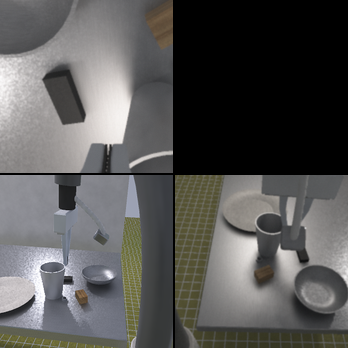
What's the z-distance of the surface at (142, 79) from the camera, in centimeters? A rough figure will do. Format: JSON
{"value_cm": 21}

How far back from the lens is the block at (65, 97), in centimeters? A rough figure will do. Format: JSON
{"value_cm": 22}

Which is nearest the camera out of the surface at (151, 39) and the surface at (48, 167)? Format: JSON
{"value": "surface at (151, 39)"}

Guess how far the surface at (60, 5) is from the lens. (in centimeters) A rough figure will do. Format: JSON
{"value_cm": 17}

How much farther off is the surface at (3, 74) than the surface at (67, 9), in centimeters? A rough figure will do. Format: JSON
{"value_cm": 7}

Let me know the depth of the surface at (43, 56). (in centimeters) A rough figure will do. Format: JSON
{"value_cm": 21}

